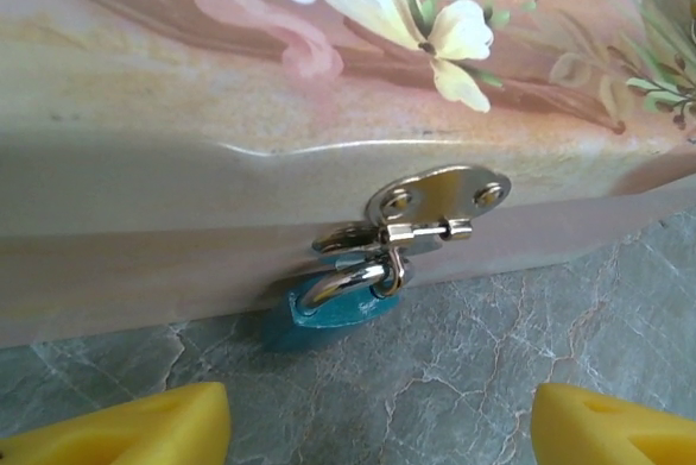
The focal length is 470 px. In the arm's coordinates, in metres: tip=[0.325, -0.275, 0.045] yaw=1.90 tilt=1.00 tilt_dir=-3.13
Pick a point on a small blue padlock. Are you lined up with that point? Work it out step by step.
Small blue padlock: pixel (323, 310)
Where the gripper would land if lowered straight down: (325, 419)
Offset right in the image ~ -0.013 m
Offset up in the image ~ 0.017 m
Image right, in the arm's axes = (cos(yaw), sin(yaw)) = (cos(1.90), sin(1.90)) = (-0.323, 0.946)
Image up, in the arm's axes = (-sin(yaw), cos(yaw)) = (-0.946, -0.323)
Move = offset right * image right + offset up * image up = -0.013 * (-0.323, 0.946) + 0.017 * (-0.946, -0.323) = (-0.012, -0.018) m
Goal = tip + move = (0.325, -0.275) + (-0.012, -0.018) = (0.313, -0.293) m
Length of the move = sqrt((-0.012)**2 + (-0.018)**2) = 0.022 m
Lined up (within 0.02 m)? 0.022 >= 0.02, so no
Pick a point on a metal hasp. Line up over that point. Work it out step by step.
Metal hasp: pixel (434, 209)
Where the gripper would land if lowered straight down: (325, 419)
Offset right in the image ~ -0.011 m, after correcting for the viewing angle (in raw pixels, the point is right of the landing spot)
Offset up in the image ~ 0.022 m
Image right, in the arm's axes = (cos(yaw), sin(yaw)) = (cos(1.90), sin(1.90)) = (-0.323, 0.946)
Image up, in the arm's axes = (-sin(yaw), cos(yaw)) = (-0.946, -0.323)
Move = offset right * image right + offset up * image up = -0.011 * (-0.323, 0.946) + 0.022 * (-0.946, -0.323) = (-0.017, -0.018) m
Goal = tip + move = (0.325, -0.275) + (-0.017, -0.018) = (0.308, -0.293) m
Length of the move = sqrt((-0.017)**2 + (-0.018)**2) = 0.025 m
Lined up to begin with (within 0.02 m)? 0.025 >= 0.02, so no
